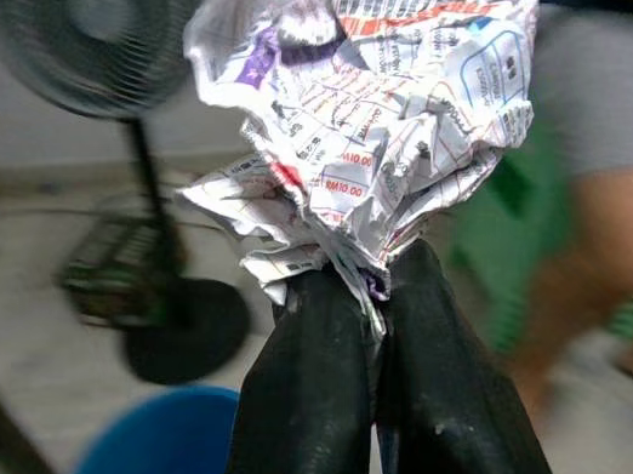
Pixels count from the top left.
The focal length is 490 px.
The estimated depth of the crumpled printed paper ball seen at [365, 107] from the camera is 9.2 cm.
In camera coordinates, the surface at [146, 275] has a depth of 99.4 cm.
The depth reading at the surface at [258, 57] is 10.0 cm.
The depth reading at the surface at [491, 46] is 9.4 cm.
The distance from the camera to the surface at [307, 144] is 8.7 cm.
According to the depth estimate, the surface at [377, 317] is 7.3 cm from the camera.
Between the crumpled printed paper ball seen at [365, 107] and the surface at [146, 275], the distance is 97.2 cm.
